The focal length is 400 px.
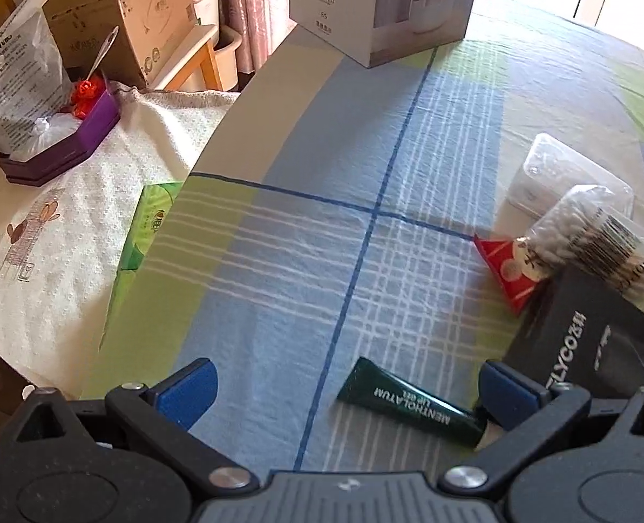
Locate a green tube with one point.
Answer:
(411, 410)

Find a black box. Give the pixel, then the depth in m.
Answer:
(616, 353), 0.145 m

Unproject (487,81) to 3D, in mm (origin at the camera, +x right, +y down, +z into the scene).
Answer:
(149, -166, 319)

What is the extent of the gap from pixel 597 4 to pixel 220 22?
1499 millimetres

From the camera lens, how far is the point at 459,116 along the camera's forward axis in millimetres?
290

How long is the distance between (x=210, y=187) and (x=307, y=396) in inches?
5.91

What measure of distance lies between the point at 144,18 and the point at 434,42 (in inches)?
32.04

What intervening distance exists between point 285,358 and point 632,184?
30.2 cm

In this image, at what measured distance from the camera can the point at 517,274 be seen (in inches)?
7.69

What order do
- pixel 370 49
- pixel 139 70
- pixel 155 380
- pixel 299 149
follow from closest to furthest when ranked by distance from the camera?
pixel 155 380
pixel 299 149
pixel 370 49
pixel 139 70

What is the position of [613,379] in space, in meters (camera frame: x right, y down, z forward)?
(0.129, 0.053, 0.139)

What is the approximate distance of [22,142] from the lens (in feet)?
2.068

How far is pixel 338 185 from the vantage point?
0.833ft

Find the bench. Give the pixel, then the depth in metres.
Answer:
(303, 256), 0.228 metres

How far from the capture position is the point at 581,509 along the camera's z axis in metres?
0.043

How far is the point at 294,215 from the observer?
243 mm

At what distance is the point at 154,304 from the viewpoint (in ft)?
0.701

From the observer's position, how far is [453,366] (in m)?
0.193

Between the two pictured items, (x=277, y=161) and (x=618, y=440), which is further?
(x=277, y=161)

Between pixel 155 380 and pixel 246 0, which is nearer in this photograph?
pixel 155 380
